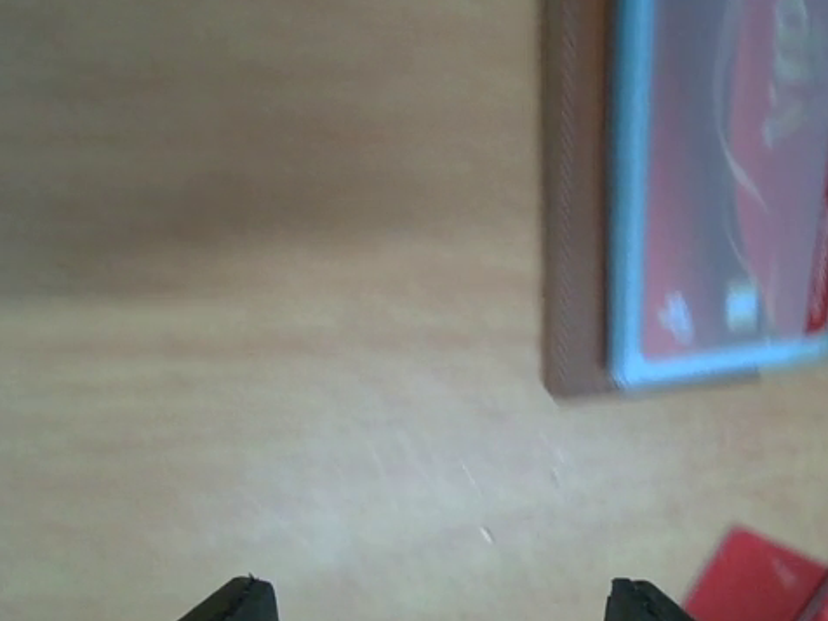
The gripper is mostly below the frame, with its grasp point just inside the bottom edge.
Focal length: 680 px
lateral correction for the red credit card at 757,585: Right
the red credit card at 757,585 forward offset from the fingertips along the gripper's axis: 9.0 centimeters
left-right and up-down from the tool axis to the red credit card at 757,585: Right: 9.7 centimeters, down: 7.7 centimeters
